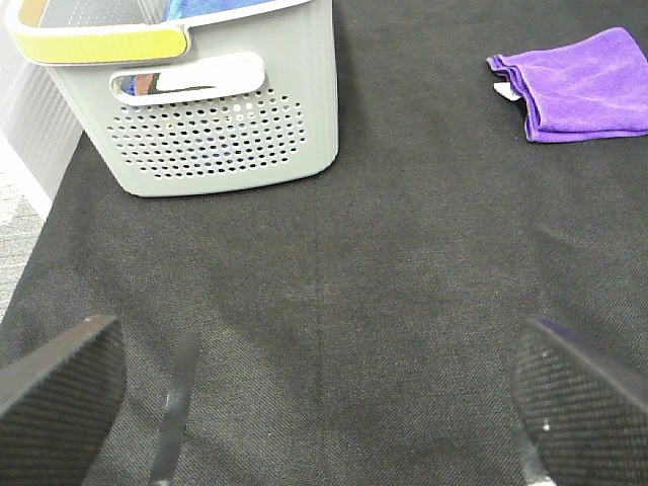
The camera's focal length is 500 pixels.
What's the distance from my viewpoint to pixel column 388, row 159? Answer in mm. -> approx. 471 millimeters
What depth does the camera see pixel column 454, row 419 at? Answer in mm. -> approx. 317 millimeters
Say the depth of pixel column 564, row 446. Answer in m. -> approx. 0.103 meters
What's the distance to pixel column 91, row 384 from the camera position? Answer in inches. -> approx. 4.0 inches
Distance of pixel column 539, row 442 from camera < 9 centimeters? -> no
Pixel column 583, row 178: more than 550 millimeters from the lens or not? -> no
